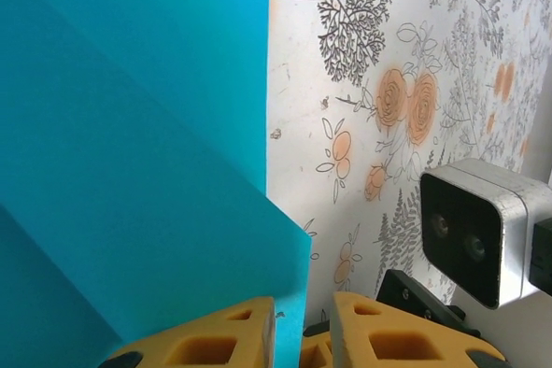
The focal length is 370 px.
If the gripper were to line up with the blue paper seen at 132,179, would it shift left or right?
left
